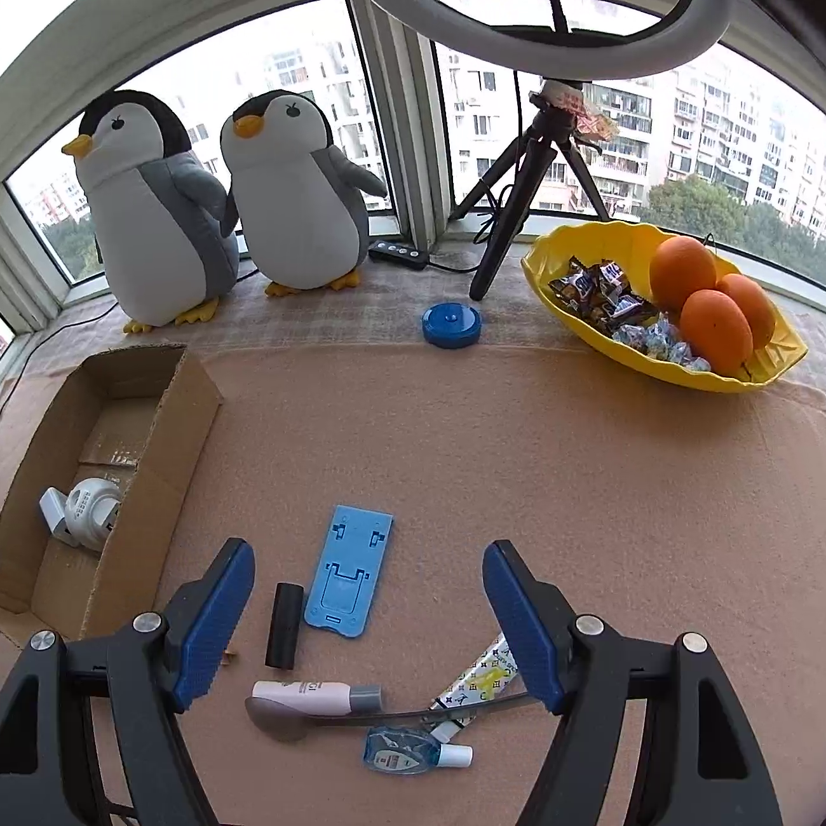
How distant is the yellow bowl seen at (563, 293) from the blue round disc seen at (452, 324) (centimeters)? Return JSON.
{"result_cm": 9.8}
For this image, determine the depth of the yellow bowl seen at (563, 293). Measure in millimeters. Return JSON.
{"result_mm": 271}
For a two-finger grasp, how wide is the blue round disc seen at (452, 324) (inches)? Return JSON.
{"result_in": 1.9}
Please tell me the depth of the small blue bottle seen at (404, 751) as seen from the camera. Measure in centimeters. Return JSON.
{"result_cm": 14.9}
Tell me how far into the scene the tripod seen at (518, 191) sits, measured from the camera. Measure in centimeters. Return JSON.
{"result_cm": 25.6}
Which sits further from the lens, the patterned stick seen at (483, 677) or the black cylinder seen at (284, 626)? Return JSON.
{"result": "black cylinder"}
